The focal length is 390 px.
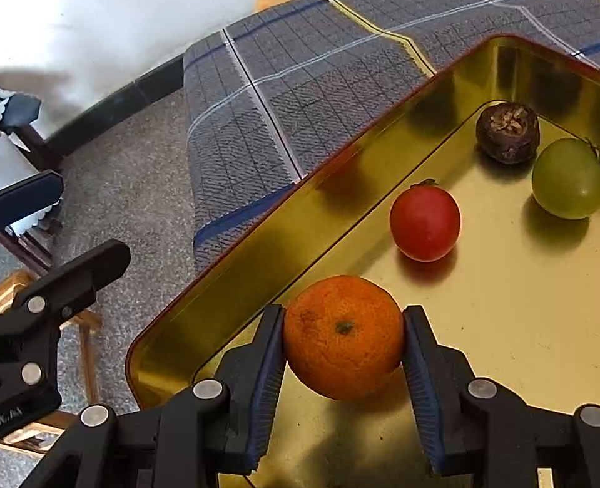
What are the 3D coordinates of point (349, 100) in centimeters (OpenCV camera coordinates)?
(3.0, -9.0, 22.9)

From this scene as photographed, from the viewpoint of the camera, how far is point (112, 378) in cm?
95.2

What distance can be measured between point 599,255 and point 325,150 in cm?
15.8

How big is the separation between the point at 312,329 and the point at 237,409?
41 millimetres

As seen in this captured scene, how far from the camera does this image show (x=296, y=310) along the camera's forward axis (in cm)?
11.9

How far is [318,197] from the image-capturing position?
0.496 feet

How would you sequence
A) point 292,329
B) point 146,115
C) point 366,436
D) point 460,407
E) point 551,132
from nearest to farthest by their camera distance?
point 460,407 → point 292,329 → point 366,436 → point 551,132 → point 146,115

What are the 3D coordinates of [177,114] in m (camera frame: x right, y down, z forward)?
(-0.501, -0.510, 1.439)

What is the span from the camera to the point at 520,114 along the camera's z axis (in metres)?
0.158

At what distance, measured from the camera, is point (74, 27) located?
118.3cm

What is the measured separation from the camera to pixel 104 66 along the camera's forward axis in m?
1.373

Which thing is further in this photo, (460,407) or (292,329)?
(292,329)

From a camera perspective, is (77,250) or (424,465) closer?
(424,465)

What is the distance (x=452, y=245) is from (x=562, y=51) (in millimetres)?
191

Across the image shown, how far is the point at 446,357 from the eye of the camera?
0.087m

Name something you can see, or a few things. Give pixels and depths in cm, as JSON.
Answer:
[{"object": "red fruit", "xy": [425, 222], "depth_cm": 14.4}, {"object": "bench", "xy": [345, 74], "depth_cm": 23.4}, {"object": "green fruit", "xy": [570, 178], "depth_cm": 13.0}]

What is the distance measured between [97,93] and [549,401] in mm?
1831

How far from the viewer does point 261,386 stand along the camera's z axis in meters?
0.083
